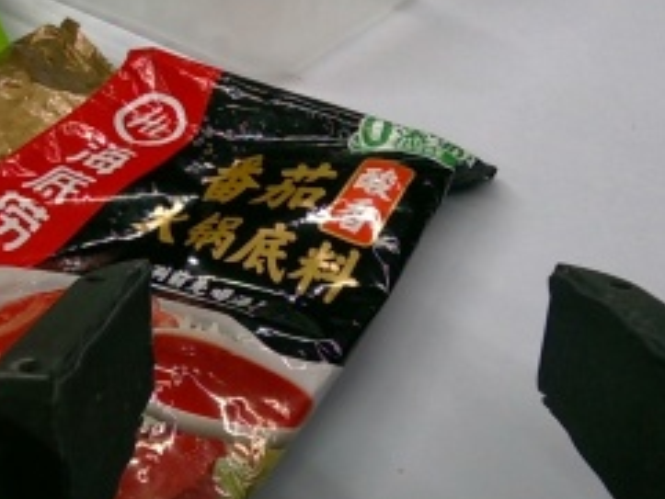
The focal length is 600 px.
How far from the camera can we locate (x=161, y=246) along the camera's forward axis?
0.589 ft

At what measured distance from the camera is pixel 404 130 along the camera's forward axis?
200 mm

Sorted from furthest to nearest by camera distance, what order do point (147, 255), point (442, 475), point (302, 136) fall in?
point (302, 136)
point (147, 255)
point (442, 475)

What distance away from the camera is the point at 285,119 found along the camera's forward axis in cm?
21.2

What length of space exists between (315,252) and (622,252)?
10.3cm

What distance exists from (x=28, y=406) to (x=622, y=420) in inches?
2.89

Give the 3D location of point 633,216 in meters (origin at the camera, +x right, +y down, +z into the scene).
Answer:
(0.102, -0.011, 0.211)

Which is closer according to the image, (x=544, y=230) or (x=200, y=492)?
(x=200, y=492)

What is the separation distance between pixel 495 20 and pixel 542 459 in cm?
23.1

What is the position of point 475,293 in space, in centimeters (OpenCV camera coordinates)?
(4.4, 1.4, 19.1)

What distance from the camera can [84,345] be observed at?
0.070 m

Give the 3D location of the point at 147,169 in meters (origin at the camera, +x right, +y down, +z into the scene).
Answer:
(-0.065, -0.028, 0.205)

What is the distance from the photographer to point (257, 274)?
0.544ft

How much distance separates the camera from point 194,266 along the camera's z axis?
0.562 feet

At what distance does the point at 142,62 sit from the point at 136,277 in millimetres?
169

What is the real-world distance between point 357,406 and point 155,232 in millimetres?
81

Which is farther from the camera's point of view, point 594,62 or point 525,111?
point 594,62

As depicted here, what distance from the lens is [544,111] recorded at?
255 mm

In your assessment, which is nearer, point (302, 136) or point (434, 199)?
point (434, 199)

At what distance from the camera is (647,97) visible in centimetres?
25.8

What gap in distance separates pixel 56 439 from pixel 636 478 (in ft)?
0.231

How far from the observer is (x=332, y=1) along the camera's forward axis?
27.3 centimetres

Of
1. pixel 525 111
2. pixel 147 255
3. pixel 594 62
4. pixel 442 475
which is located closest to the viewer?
pixel 442 475
